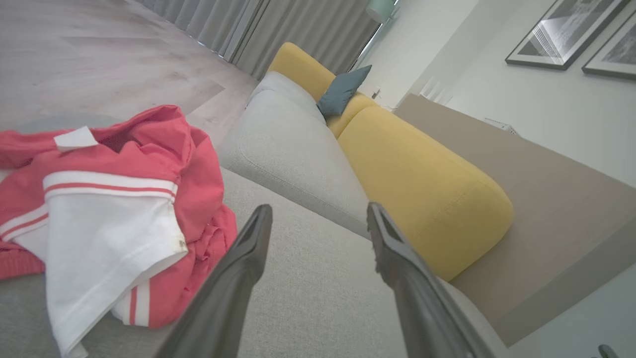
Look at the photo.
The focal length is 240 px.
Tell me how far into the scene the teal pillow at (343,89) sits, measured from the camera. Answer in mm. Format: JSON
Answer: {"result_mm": 1867}
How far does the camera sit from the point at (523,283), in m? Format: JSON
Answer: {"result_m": 0.723}
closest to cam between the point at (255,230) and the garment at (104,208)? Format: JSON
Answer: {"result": "point at (255,230)"}
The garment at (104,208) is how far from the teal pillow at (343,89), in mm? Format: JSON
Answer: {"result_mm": 1906}
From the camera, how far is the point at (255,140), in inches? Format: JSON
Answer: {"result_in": 28.2}
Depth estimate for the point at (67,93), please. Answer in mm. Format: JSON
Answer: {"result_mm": 892}
